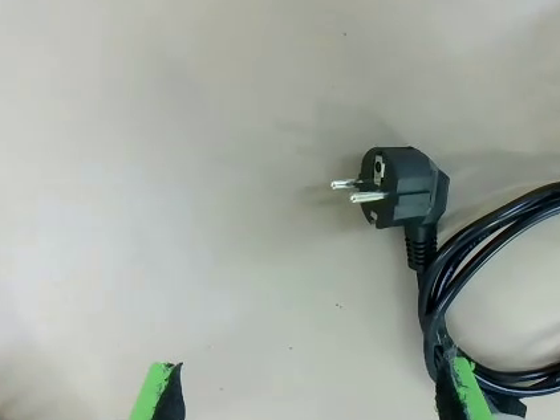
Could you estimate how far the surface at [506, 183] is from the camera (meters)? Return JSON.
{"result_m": 0.234}
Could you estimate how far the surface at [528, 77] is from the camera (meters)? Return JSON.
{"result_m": 0.220}
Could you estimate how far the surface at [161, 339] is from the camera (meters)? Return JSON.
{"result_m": 0.250}
